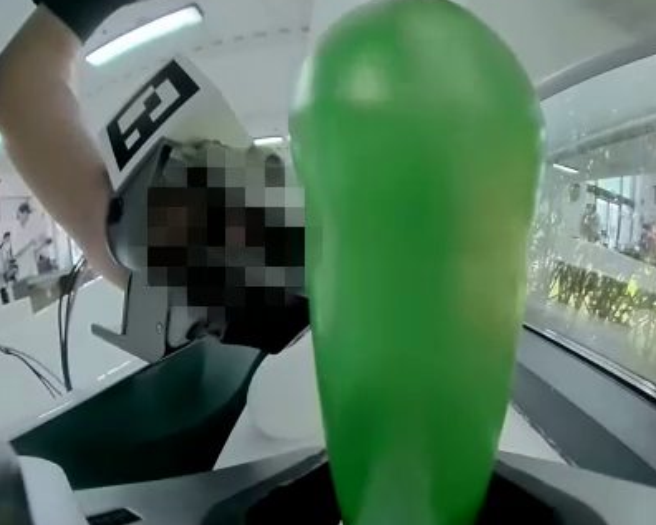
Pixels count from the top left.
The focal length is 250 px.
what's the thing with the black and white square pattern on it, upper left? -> It's a white panel with a printed fiducial-style marker, mounted on some kind of device.
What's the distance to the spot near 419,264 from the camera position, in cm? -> The camera is 4.6 cm from the spot near 419,264.
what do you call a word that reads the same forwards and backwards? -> It's called a palindrome.
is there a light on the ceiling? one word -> Yes
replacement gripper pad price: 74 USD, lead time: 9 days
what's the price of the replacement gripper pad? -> 74 USD
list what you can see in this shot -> A big rounded green object, a person's arm, a device with a patterned marker, a dark green bin-like shape, some cables, ceiling lights and a window.
